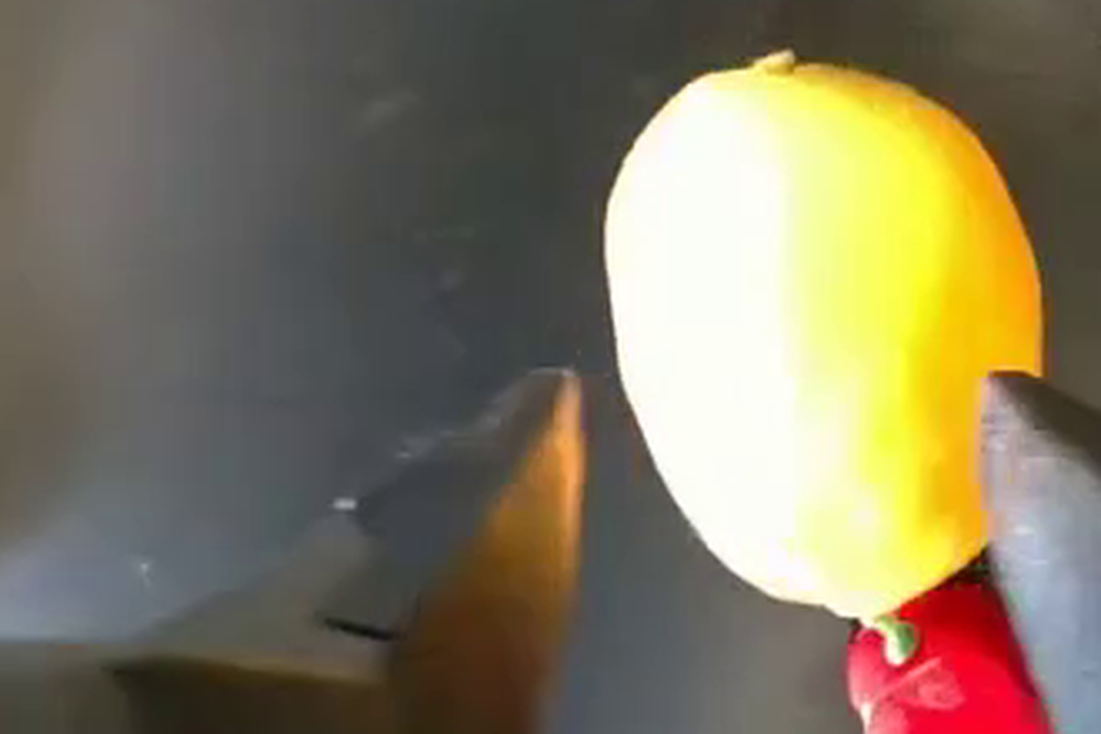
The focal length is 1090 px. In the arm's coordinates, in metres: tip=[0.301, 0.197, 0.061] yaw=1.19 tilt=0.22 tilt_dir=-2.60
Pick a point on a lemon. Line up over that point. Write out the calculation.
Lemon: at (825, 328)
Going straight down, the gripper lands at: (800, 406)
Error right in the picture ≈ 0.002 m
Error up in the picture ≈ 0.007 m
Picture right, in the arm's axes = (cos(yaw), sin(yaw)) = (cos(1.19), sin(1.19)) = (0.372, 0.928)
Picture up, in the arm's axes = (-sin(yaw), cos(yaw)) = (-0.928, 0.372)
Move = error right × picture right + error up × picture up = 0.002 × (0.372, 0.928) + 0.007 × (-0.928, 0.372) = (-0.006, 0.004) m
Target = tip + move = (0.301, 0.197) + (-0.006, 0.004) = (0.295, 0.201) m
Length of the move = √((-0.006)² + 0.004²) = 0.007 m
Lined up before the move (within 0.02 m)? 0.007 < 0.02, so yes
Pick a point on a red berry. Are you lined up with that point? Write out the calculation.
Red berry: at (945, 698)
Going straight down, the gripper lands at: (800, 406)
Error right in the picture ≈ 0.019 m
Error up in the picture ≈ -0.058 m
Picture right, in the arm's axes = (cos(yaw), sin(yaw)) = (cos(1.19), sin(1.19)) = (0.372, 0.928)
Picture up, in the arm's axes = (-sin(yaw), cos(yaw)) = (-0.928, 0.372)
Move = error right × picture right + error up × picture up = 0.019 × (0.372, 0.928) + (-0.058) × (-0.928, 0.372) = (0.061, -0.004) m
Target = tip + move = (0.301, 0.197) + (0.061, -0.004) = (0.362, 0.193) m
Length of the move = √(0.061² + (-0.004)²) = 0.061 m
Lined up (within 0.02 m)? 0.061 ≥ 0.02, so no
